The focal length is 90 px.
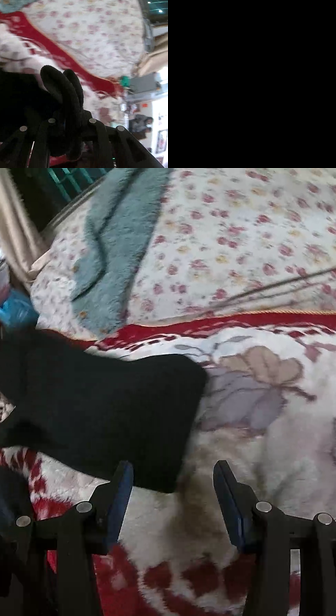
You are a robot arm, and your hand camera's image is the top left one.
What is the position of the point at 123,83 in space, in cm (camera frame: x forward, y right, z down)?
(85.2, 38.7, 0.1)

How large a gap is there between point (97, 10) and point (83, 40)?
7.11 inches

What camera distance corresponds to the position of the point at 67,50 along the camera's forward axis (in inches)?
17.32

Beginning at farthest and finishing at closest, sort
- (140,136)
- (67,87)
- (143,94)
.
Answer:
(140,136)
(143,94)
(67,87)

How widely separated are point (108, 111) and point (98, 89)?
0.592ft

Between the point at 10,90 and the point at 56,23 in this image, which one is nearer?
the point at 10,90

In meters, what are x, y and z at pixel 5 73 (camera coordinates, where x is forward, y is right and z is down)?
(0.138, -0.159, -0.020)

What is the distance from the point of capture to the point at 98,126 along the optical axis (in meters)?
0.075

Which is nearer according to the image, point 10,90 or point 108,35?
point 10,90

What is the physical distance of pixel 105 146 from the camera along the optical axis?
0.052 meters

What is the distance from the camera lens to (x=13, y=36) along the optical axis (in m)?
0.183

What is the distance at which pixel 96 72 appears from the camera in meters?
0.645

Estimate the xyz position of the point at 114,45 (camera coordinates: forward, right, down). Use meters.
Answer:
(0.570, 0.217, -0.259)

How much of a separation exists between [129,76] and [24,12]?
0.996m

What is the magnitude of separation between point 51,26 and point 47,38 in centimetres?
5.6

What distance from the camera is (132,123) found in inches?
87.12

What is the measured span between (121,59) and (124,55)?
44 mm

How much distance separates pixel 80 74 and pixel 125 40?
0.390 m

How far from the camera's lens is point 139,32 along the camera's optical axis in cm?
49.6

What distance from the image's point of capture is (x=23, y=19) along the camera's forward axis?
0.735ft

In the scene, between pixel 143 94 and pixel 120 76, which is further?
pixel 143 94

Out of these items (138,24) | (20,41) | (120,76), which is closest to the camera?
(20,41)

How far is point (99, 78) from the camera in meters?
0.687
